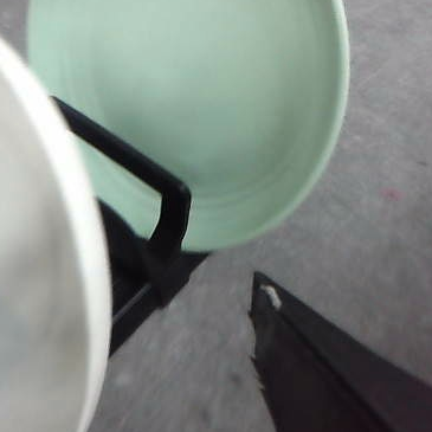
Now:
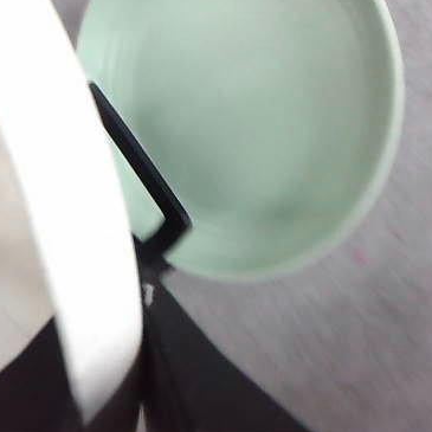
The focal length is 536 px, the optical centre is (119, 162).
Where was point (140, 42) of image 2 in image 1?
[88, 50]
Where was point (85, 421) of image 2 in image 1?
on the gripper
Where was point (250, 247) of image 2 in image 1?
[262, 198]
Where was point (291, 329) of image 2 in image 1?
[347, 285]
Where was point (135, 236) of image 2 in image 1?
[146, 237]
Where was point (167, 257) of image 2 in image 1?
[182, 244]
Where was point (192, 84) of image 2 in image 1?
[149, 67]
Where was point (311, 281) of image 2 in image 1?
[349, 231]
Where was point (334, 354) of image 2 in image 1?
[402, 296]
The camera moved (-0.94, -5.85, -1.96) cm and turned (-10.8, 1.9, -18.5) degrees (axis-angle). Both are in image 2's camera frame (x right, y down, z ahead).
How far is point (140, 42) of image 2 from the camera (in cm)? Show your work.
Match in image 1: (88, 50)
Lens distortion: small
With the camera's turn undone = (88, 50) rotated by (10.8, -1.9, 18.5) degrees = (124, -67)
Parallax in y = -67 − 42 = -109 px
Pixels from centre = -67 − 162 = -229 px
Depth = (focal length × move down − pixels from centre × move ahead) / parallax = (536 × (-5.85) − (-229) × (-1.96)) / (-109) = (-3135.6 − 448.84) / (-109) = -3584.44 / (-109) = 32.9 cm
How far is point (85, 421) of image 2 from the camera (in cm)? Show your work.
Match in image 1: it moves with the camera, so can't triangulate
Depth ≈ 8.0 cm
